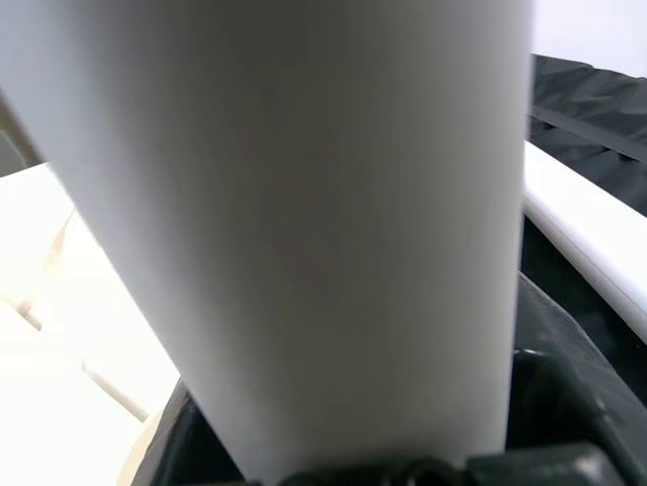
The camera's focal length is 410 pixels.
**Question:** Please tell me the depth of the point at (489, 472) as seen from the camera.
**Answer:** 5.1 cm

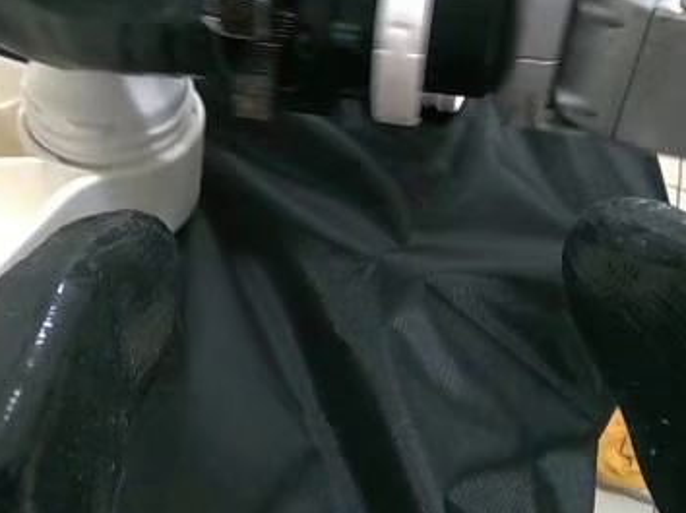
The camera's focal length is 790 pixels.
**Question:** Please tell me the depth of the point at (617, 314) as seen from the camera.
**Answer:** 8.9 cm

